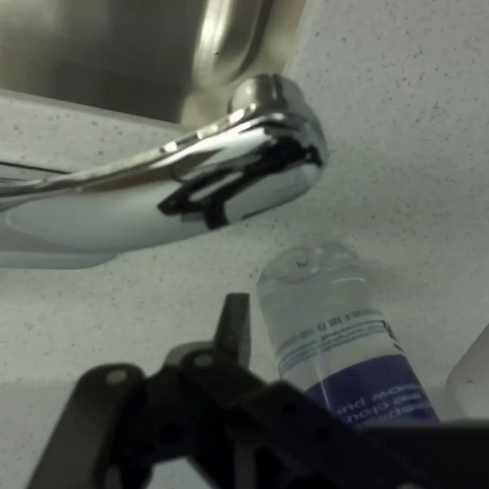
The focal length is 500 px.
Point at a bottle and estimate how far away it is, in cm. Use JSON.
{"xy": [316, 299], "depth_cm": 32.3}
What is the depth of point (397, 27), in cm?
25.5
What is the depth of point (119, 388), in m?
0.103
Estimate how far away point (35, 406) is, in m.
0.339
